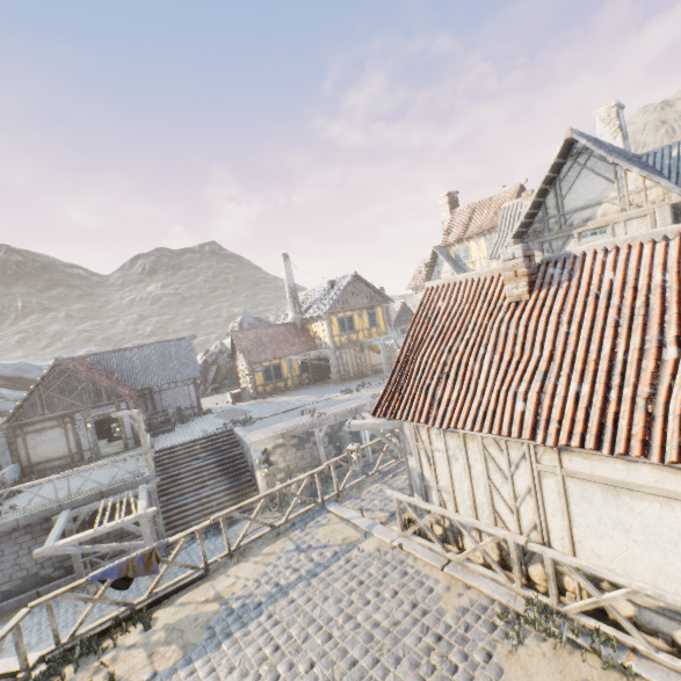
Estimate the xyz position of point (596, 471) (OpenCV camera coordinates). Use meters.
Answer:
(3.87, 1.98, 5.60)

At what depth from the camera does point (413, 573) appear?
25.6ft

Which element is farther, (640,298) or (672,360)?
(640,298)

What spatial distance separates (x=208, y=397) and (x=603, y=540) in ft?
116

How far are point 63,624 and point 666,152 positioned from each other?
28995 millimetres

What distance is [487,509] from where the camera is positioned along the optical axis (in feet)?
23.9

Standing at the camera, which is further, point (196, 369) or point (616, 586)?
point (196, 369)

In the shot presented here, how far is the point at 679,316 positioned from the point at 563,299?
187cm

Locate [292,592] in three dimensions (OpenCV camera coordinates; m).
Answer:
(-1.01, 5.33, 7.93)

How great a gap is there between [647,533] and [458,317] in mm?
5313

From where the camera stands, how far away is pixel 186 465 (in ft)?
66.5

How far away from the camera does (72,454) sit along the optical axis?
67.9ft

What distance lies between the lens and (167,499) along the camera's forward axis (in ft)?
61.4

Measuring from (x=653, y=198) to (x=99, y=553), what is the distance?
932 inches

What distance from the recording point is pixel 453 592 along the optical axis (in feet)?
23.4

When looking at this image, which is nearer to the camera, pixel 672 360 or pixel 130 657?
pixel 672 360

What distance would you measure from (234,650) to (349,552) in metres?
3.04

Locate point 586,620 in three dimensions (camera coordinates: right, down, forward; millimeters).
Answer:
(3841, 4372, 5832)

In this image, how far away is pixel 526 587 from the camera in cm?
666

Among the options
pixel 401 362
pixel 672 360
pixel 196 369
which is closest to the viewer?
pixel 672 360

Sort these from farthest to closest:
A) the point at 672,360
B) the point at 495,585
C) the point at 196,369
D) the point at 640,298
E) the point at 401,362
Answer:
1. the point at 196,369
2. the point at 401,362
3. the point at 495,585
4. the point at 640,298
5. the point at 672,360

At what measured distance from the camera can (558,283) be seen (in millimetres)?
7632

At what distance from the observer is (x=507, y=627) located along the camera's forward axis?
620 centimetres
